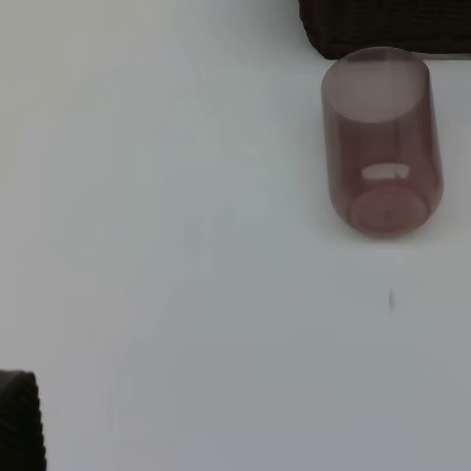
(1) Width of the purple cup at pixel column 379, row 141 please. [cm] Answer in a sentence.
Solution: The real width of the purple cup at pixel column 379, row 141 is roughly 6.1 cm.
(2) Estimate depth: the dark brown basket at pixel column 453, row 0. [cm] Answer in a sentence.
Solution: The camera is separated from the dark brown basket at pixel column 453, row 0 by 45.7 cm.
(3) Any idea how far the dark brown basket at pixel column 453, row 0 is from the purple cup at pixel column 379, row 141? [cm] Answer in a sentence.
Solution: As the crow flies, the dark brown basket at pixel column 453, row 0 to the purple cup at pixel column 379, row 141 is 12.2 cm.
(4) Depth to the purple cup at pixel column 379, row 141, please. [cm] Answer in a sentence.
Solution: The camera is separated from the purple cup at pixel column 379, row 141 by 39.7 cm.
